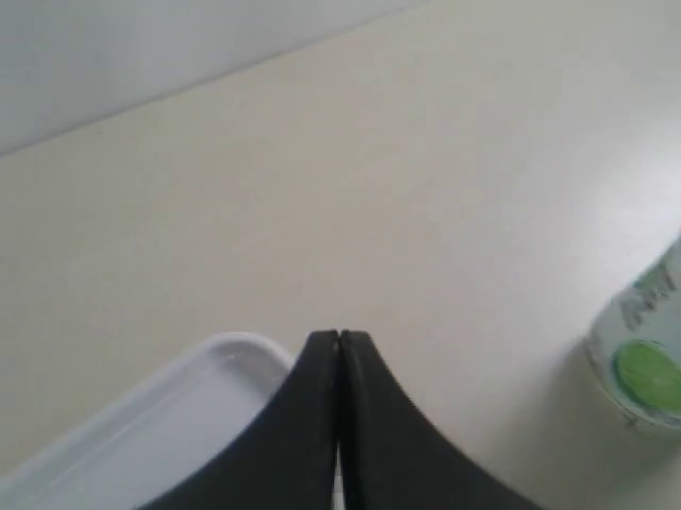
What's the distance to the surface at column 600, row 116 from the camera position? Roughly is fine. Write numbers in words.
forty-six centimetres

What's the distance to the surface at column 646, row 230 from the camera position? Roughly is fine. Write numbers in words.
thirty-seven centimetres

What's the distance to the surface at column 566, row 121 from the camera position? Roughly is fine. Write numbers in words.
forty-five centimetres

